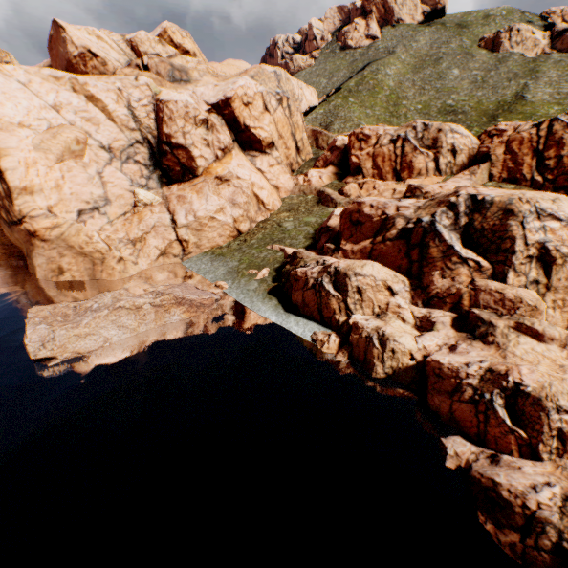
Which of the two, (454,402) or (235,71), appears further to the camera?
(235,71)

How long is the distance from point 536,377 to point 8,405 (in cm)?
2535

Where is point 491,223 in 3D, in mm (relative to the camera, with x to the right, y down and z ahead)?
(13266, -3855, 19747)

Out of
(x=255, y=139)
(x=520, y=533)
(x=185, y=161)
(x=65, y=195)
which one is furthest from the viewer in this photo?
(x=255, y=139)

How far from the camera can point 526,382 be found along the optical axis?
13.2 m

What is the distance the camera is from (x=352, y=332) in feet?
64.8

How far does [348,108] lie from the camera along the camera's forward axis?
216 feet

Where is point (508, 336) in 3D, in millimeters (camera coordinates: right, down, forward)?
(11944, 2790, 16402)

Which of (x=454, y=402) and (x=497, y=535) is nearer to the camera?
(x=497, y=535)

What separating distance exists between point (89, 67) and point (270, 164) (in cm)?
2834

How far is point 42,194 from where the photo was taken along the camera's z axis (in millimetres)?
30822

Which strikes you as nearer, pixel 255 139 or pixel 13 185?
pixel 13 185

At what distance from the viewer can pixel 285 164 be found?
166 ft

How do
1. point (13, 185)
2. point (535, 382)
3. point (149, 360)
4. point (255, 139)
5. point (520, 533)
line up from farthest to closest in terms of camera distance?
point (255, 139) → point (13, 185) → point (149, 360) → point (535, 382) → point (520, 533)

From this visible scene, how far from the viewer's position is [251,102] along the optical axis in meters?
43.4

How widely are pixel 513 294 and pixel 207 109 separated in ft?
137

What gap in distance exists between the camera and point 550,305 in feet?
60.3

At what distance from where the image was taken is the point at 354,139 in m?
46.9

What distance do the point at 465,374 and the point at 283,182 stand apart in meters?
38.1

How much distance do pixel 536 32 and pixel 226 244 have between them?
96.5 meters

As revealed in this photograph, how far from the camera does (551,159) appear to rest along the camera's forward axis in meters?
33.7

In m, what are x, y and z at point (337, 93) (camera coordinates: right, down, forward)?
(12.48, -44.78, 72.84)

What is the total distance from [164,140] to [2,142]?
16.7 metres
